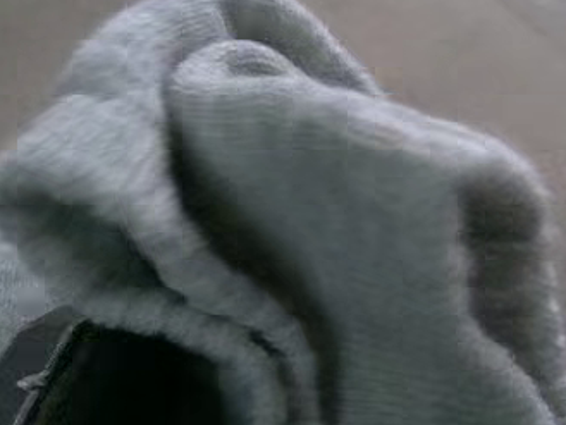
Operator: Which lies at a shorter distance from the camera: the point at <40, 6> or the point at <535, 301>?
Robot: the point at <535, 301>
Operator: distance camera the point at <308, 253>
In centimeters, please.
Robot: 7.0 cm
Operator: What's the depth to the point at <124, 19>? In centimeters, please.
Robot: 8.2 cm
Operator: What margin of depth does the point at <535, 126> have over the point at <394, 245>? In centimeters, please.
Robot: 5.9 cm
